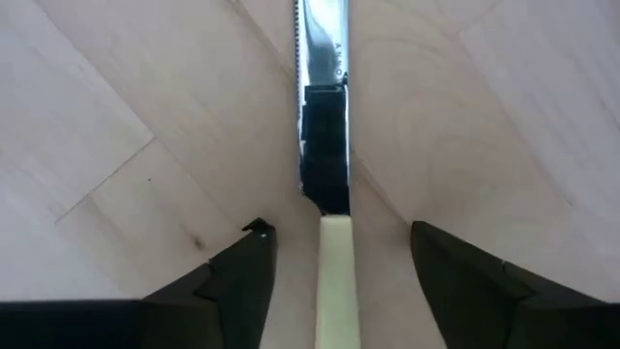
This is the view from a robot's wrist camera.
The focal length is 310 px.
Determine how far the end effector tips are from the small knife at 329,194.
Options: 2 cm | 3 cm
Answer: 2 cm
